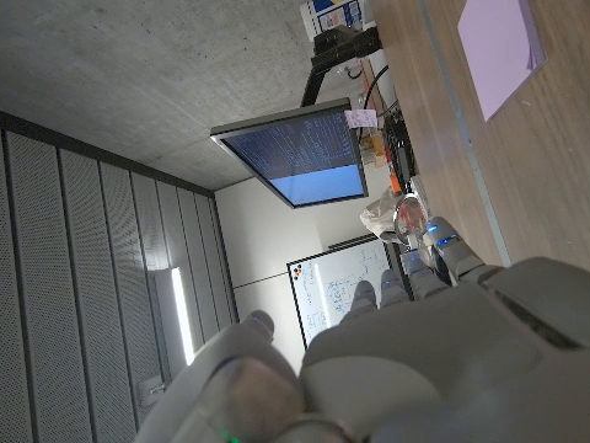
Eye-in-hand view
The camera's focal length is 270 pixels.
### Report the point-to-point distance between the surface at (316, 224) and the surface at (476, 39). Tell me briefly.
Around 2.16 m.

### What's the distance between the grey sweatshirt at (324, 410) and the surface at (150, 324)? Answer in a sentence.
I can't answer that: there isn't a grey sweatshirt in the photo.

### Does this frame include the purple sticky note?
Yes.

